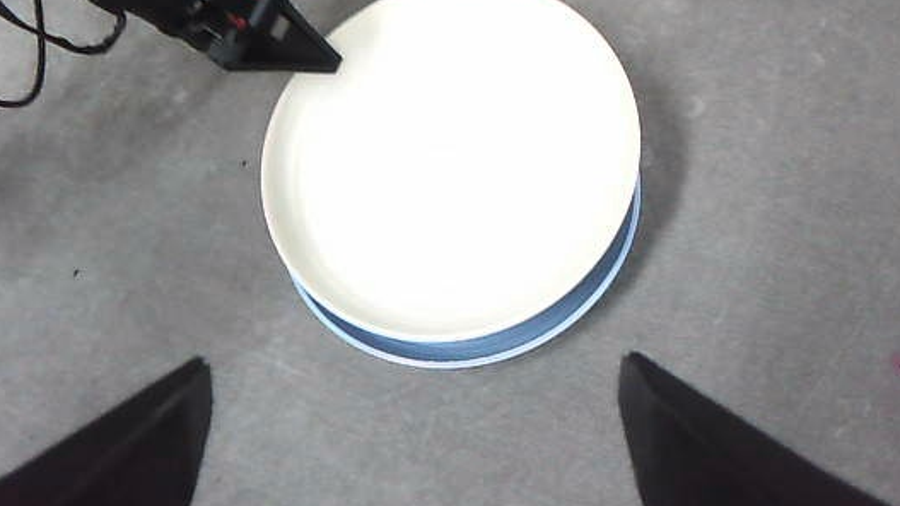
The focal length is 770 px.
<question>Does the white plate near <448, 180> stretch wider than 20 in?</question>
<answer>no</answer>
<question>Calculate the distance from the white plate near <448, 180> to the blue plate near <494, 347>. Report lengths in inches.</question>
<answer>Roughly 3.6 in in a straight line.</answer>
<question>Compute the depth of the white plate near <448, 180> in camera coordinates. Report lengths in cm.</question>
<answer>Depth: 41.0 cm.</answer>
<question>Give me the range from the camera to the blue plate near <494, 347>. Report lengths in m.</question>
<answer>The camera is 0.380 m from the blue plate near <494, 347>.</answer>
